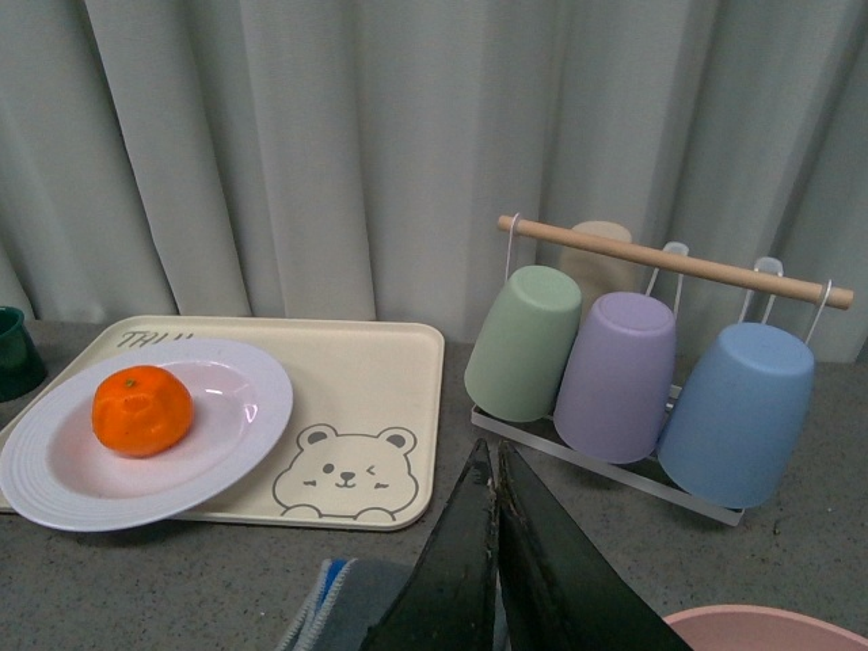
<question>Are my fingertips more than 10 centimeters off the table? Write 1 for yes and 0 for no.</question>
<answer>1</answer>
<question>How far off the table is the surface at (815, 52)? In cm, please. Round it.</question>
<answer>approx. 30 centimeters</answer>
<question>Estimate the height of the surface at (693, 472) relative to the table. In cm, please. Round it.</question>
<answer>approx. 7 centimeters</answer>
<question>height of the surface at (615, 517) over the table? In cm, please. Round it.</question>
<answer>approx. 0 centimeters</answer>
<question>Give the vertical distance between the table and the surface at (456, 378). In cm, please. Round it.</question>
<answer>approx. 0 centimeters</answer>
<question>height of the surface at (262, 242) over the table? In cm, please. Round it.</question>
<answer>approx. 11 centimeters</answer>
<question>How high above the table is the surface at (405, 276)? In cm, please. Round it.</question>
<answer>approx. 8 centimeters</answer>
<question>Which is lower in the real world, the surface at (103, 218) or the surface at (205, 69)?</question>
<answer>the surface at (103, 218)</answer>
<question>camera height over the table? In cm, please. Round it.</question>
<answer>approx. 34 centimeters</answer>
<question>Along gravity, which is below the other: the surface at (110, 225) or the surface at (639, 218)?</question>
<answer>the surface at (110, 225)</answer>
